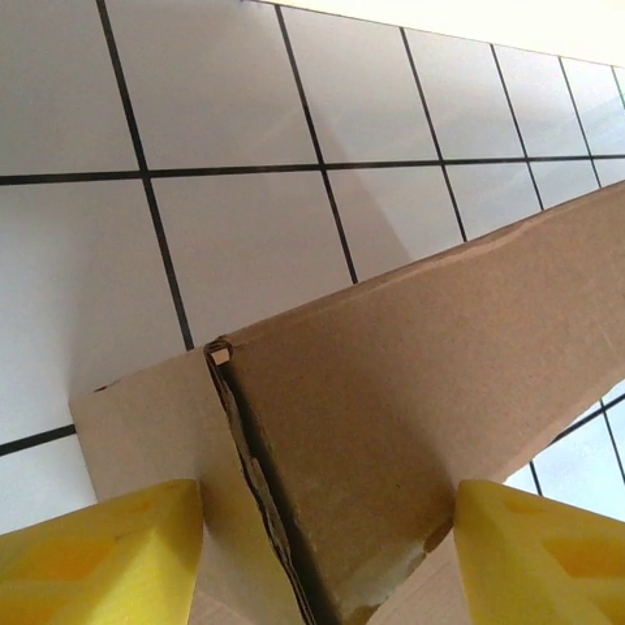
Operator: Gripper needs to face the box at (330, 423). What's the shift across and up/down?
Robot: 0.0 inches to the right / 0.8 inches up
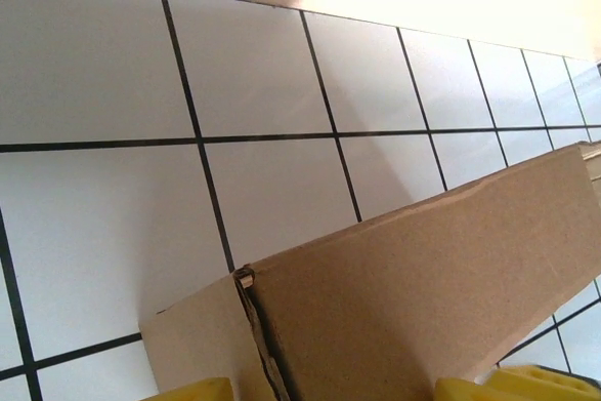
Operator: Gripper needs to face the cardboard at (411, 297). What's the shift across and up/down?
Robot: 0.7 inches to the right / 0.7 inches up
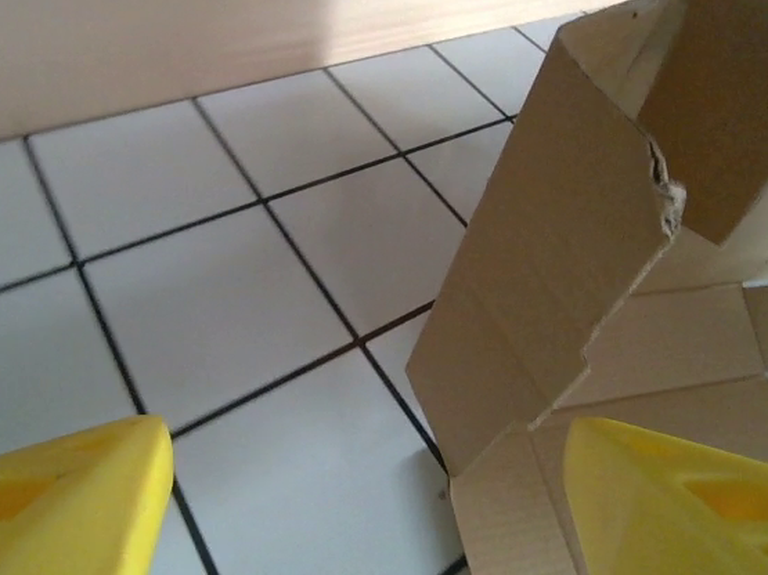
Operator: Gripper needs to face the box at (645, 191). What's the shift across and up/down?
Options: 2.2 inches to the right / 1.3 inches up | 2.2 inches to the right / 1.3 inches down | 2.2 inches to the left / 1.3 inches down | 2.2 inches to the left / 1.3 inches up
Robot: 2.2 inches to the right / 1.3 inches up
